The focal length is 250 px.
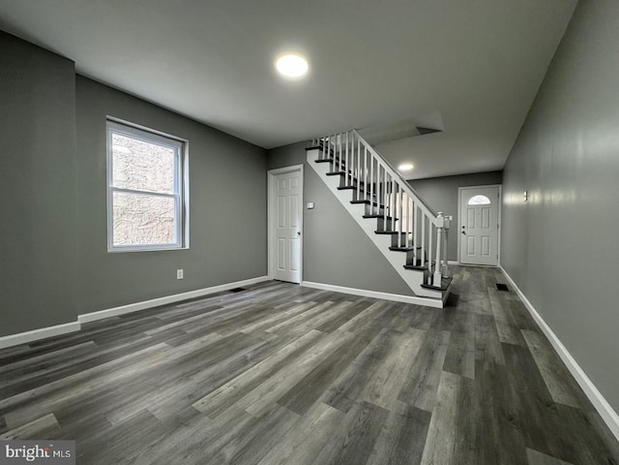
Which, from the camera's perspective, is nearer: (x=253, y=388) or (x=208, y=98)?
(x=253, y=388)

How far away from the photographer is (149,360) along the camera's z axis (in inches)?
70.6

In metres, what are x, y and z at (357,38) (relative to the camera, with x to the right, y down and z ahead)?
(0.38, -1.54, 1.97)

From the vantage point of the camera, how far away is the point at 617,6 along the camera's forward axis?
3.92 ft

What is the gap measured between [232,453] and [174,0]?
8.53 feet

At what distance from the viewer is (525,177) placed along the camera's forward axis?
3199 millimetres

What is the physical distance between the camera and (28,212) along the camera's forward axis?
6.80 ft

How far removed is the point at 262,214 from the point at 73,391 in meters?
3.45

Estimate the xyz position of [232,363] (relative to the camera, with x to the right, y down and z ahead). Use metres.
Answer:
(-0.54, 0.92, 1.75)

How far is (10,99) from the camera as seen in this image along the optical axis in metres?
1.99

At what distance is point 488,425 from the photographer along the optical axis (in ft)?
3.90

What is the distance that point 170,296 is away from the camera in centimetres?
323

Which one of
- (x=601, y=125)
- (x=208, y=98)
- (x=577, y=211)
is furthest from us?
(x=208, y=98)

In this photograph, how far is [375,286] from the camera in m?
3.54

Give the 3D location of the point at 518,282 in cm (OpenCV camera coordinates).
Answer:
(296, 70, 352)

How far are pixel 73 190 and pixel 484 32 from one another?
12.2ft

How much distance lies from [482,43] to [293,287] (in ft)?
11.9

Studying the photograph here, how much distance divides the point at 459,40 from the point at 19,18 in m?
3.31

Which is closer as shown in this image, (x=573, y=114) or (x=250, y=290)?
(x=573, y=114)

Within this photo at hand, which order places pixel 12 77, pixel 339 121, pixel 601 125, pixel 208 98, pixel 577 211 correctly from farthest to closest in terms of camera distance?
pixel 339 121
pixel 208 98
pixel 12 77
pixel 577 211
pixel 601 125

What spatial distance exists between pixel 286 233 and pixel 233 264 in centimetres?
109

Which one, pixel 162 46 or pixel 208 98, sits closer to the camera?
pixel 162 46

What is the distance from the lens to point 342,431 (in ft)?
3.80
